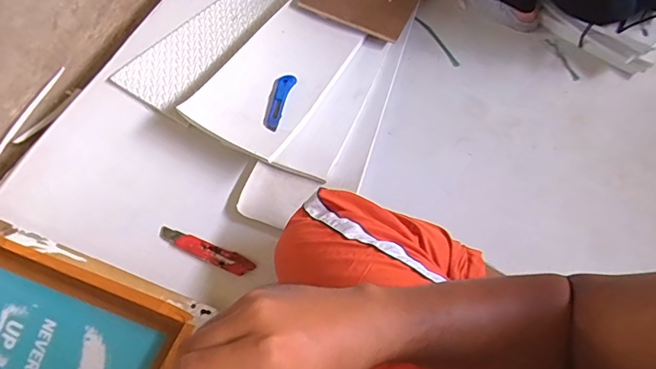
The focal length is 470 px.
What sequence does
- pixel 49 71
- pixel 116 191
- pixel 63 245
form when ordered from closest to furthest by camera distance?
pixel 63 245 → pixel 116 191 → pixel 49 71

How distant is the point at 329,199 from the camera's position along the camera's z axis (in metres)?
0.663

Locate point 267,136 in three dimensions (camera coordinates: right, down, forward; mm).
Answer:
(-103, -82, 804)

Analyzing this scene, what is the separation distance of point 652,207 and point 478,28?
1.732 feet

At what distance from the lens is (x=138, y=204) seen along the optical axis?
30.85 inches

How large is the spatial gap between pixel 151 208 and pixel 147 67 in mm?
304

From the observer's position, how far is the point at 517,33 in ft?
3.329

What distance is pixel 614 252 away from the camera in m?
0.775

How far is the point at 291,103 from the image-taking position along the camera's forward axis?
2.796 ft

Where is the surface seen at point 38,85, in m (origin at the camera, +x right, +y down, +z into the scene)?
(-0.594, -0.202, 0.962)

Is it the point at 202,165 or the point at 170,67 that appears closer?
the point at 202,165

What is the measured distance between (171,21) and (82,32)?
0.240m

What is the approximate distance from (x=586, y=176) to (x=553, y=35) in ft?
1.138

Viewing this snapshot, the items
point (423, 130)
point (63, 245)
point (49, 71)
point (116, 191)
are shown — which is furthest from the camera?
point (49, 71)

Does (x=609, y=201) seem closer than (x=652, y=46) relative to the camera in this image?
Yes

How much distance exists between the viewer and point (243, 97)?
0.836m

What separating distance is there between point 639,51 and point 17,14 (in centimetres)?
132.7

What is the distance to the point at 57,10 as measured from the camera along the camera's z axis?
1092mm

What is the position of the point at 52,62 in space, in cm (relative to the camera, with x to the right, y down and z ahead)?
(-59.1, -26.2, 100.5)

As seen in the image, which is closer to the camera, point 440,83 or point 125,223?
point 125,223

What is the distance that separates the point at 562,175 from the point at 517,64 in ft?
0.895

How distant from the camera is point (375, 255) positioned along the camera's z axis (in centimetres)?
58.1

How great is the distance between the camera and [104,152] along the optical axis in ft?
2.709
